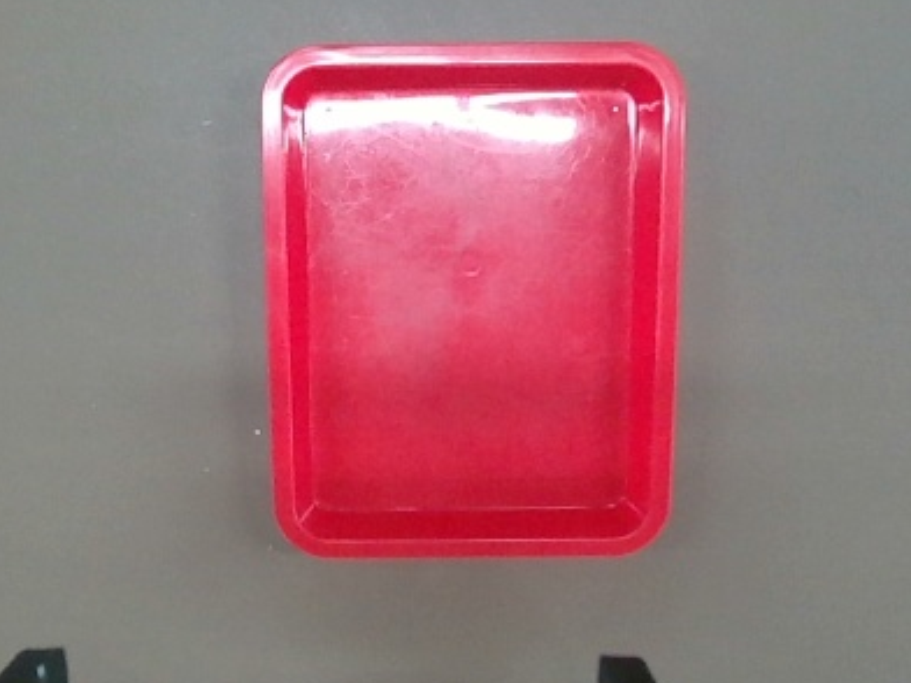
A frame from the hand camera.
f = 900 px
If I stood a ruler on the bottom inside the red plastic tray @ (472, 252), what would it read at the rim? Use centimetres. 3.0 centimetres
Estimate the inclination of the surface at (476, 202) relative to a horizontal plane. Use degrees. 0 deg
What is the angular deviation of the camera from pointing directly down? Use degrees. 9 deg
